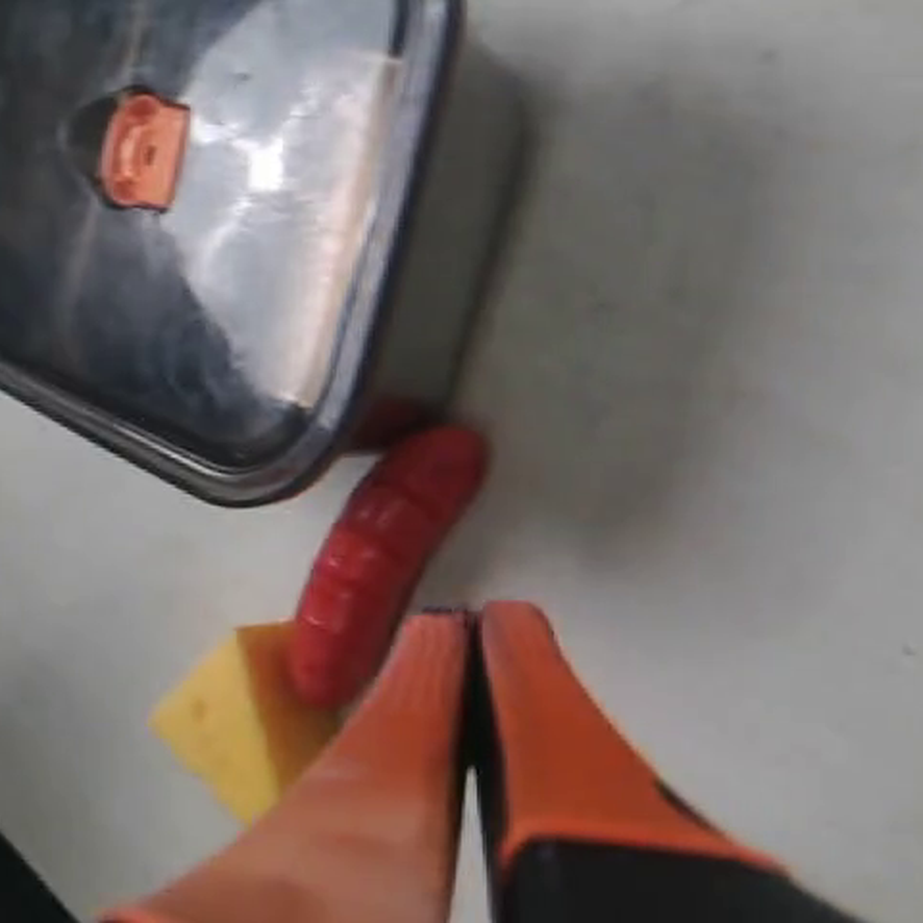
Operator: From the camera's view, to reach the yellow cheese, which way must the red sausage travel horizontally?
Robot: left
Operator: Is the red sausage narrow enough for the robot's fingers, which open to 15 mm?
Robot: Nope
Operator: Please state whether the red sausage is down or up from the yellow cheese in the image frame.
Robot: up
